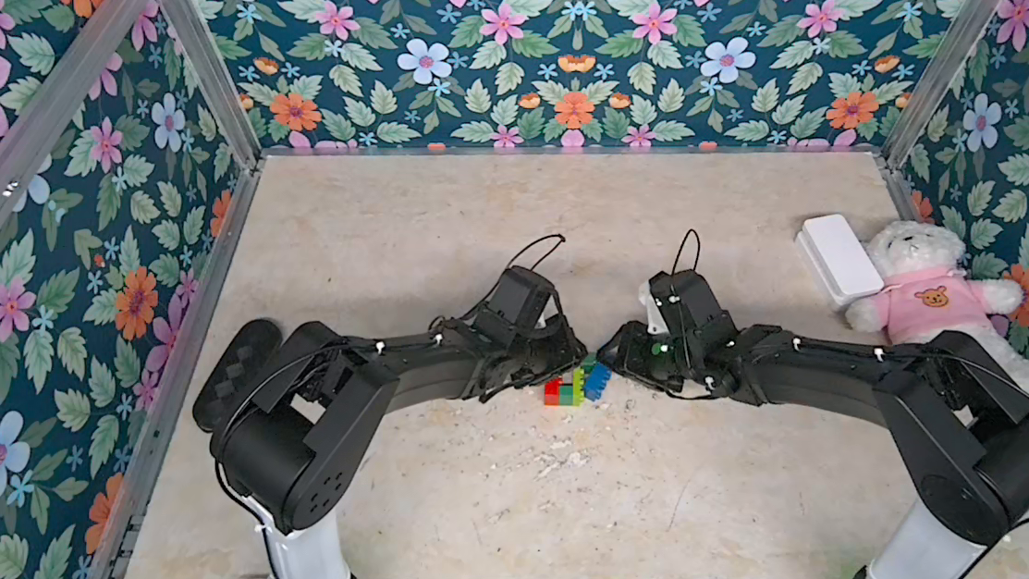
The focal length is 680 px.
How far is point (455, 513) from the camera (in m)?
0.844
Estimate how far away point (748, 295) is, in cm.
104.2
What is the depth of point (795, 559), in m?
0.807
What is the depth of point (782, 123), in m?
1.223
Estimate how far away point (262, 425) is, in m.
0.499
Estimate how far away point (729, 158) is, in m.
1.229
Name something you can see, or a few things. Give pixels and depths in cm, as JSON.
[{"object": "black oval remote pad", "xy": [258, 344], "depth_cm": 95.8}, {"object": "white rectangular box", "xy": [838, 260], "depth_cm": 102.5}]
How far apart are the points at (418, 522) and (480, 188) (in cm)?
54.7
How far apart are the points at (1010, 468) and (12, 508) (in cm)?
94.8
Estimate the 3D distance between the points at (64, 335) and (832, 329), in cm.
102.0
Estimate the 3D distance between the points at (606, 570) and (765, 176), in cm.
71.6
